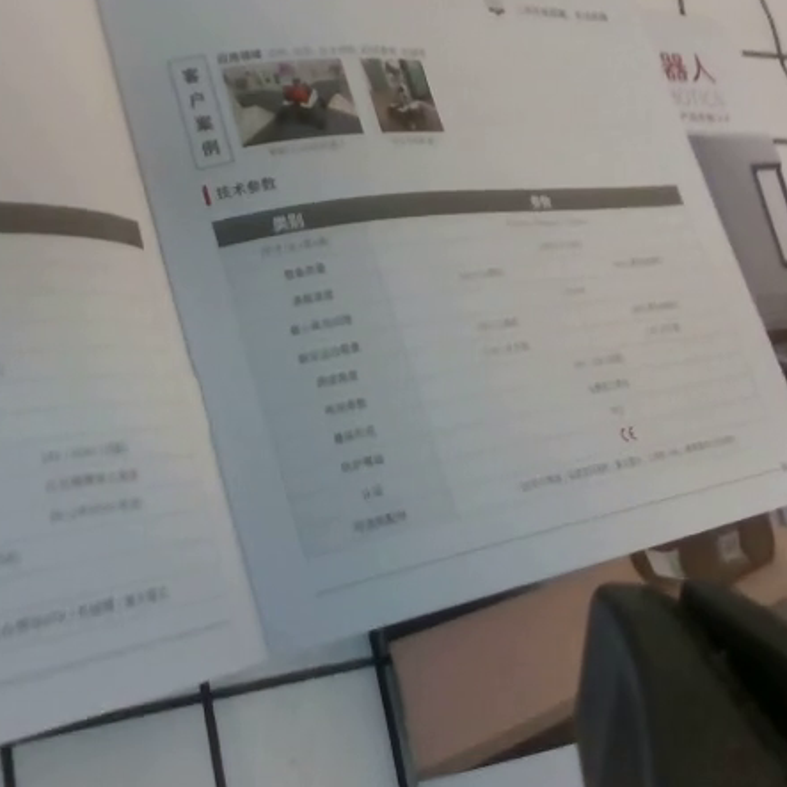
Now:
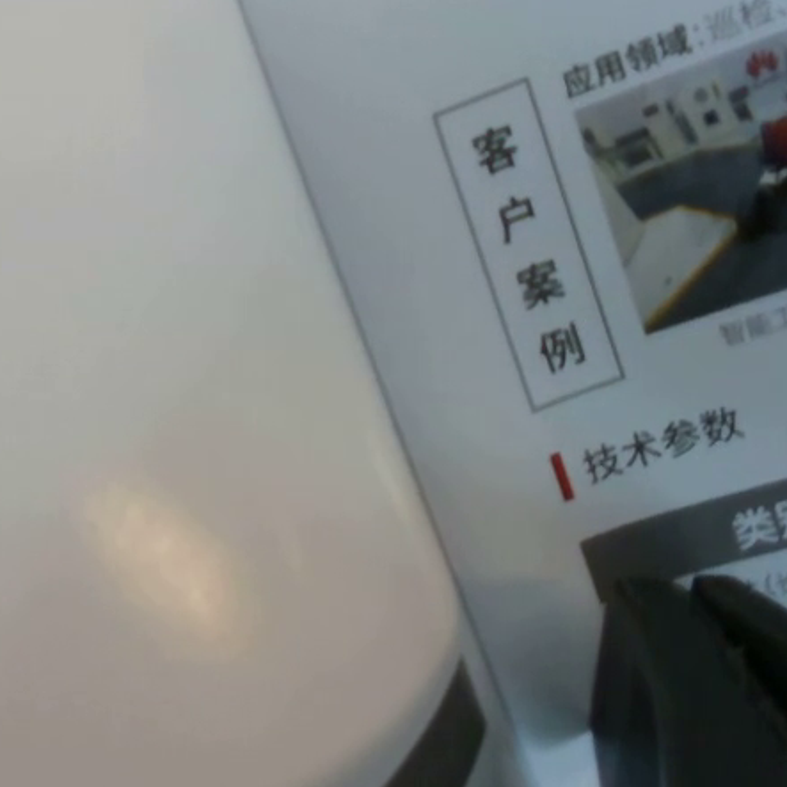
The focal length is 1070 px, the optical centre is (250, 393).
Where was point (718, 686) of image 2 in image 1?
on the gripper
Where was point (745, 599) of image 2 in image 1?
on the gripper
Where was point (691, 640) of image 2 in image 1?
on the gripper
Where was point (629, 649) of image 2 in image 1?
on the gripper
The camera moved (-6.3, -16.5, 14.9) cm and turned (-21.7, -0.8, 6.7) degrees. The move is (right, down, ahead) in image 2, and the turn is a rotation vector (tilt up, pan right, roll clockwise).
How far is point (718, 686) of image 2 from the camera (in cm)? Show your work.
In image 1: it moves with the camera, so can't triangulate
Depth ≈ 8.8 cm
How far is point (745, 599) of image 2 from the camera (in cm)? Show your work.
In image 1: it moves with the camera, so can't triangulate
Depth ≈ 10.5 cm
